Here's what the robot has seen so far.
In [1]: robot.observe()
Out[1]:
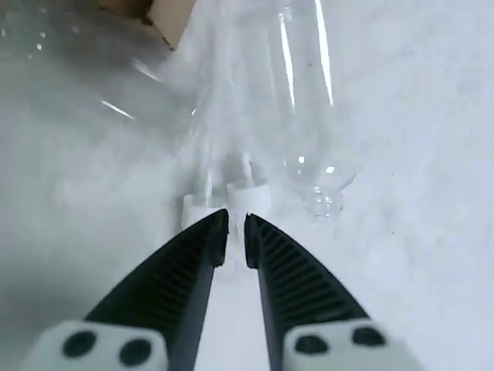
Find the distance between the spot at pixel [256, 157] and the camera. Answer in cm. 19.9 centimeters
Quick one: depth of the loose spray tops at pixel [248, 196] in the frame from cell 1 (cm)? 19.6 centimeters
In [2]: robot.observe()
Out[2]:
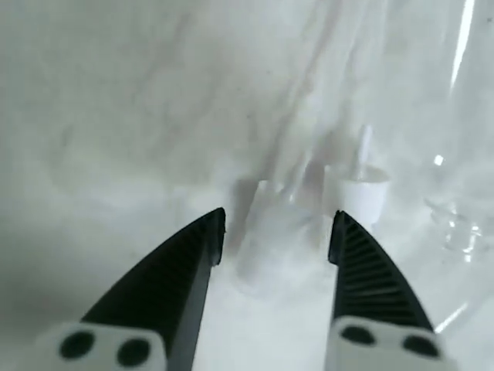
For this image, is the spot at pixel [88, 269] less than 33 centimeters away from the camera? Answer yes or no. yes
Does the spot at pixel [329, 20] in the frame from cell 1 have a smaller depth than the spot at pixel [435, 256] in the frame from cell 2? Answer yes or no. no
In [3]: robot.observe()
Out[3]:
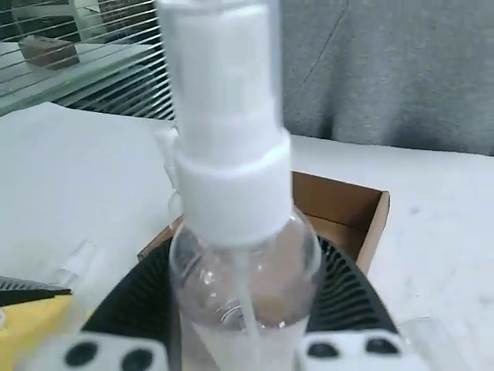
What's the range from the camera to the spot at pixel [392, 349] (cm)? 7.6 centimeters
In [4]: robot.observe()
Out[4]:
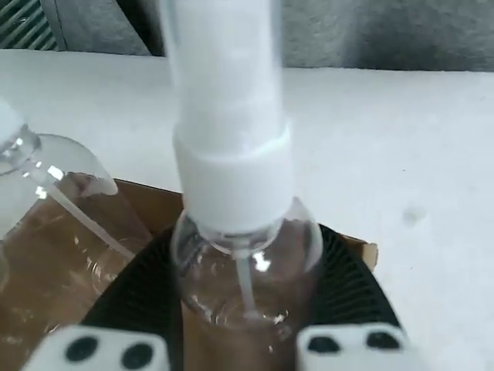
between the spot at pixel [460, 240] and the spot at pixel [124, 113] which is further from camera the spot at pixel [124, 113]
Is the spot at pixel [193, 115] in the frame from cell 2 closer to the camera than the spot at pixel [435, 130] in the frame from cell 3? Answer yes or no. yes
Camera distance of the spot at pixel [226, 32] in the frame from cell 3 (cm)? 6.7 centimeters
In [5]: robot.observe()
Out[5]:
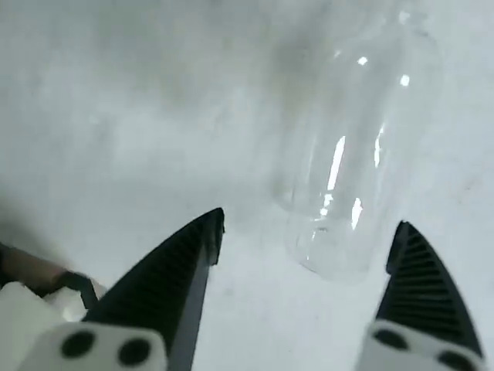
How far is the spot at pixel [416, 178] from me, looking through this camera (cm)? 16.5 centimeters
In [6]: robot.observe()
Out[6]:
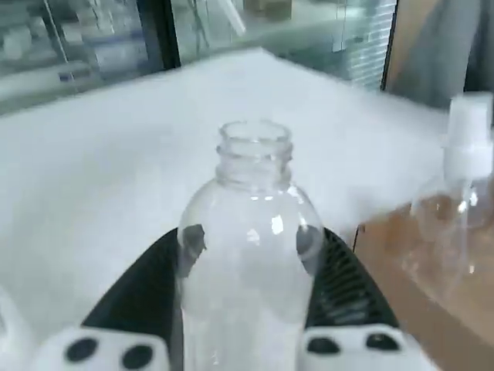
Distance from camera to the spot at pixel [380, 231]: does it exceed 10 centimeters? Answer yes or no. yes
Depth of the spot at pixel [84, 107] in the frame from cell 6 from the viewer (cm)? 49.8 centimeters
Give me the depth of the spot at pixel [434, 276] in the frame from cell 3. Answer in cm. 28.4 centimeters
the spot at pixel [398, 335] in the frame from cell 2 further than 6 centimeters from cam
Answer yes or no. yes
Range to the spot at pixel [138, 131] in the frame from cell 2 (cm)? 13.7 centimeters
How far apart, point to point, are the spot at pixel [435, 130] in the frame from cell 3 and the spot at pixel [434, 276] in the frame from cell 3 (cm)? 20.8 centimeters
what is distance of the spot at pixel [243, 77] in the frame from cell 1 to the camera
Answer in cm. 19.4 centimeters
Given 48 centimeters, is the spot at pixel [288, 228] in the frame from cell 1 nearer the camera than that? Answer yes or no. yes
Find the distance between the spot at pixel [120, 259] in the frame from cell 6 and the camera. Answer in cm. 28.0 centimeters
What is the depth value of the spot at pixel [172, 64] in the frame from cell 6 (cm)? 67.4 centimeters
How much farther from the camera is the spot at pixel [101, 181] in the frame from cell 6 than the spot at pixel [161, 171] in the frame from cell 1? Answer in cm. 16.4 centimeters
